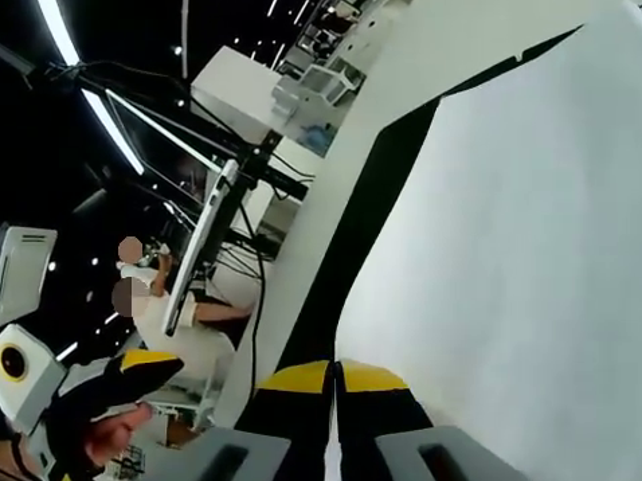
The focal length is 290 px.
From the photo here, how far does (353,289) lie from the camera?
21.8cm

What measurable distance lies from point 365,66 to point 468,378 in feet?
9.48

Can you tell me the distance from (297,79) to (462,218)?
3.81 m

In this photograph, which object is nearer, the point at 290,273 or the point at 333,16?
the point at 290,273

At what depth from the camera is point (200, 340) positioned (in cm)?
124.8

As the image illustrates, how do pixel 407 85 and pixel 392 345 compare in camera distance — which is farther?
pixel 407 85

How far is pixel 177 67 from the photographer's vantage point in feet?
10.61

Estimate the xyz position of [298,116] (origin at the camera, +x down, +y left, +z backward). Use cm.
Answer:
(-173.3, 31.6, -368.7)

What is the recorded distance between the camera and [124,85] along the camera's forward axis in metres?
0.31

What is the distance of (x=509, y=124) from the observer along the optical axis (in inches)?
5.37

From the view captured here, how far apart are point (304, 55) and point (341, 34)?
84.2 cm

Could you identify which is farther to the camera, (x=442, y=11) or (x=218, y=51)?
(x=218, y=51)

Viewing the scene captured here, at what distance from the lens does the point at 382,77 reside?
1.544ft

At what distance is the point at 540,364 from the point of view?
0.232ft

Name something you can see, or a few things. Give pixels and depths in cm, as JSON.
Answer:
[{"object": "sheet", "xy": [532, 249], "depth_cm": 9.6}]

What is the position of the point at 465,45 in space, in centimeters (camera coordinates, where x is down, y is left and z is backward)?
(-22.0, -16.1, -23.2)

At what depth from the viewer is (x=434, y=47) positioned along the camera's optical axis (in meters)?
0.31

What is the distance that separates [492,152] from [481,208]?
0.133ft
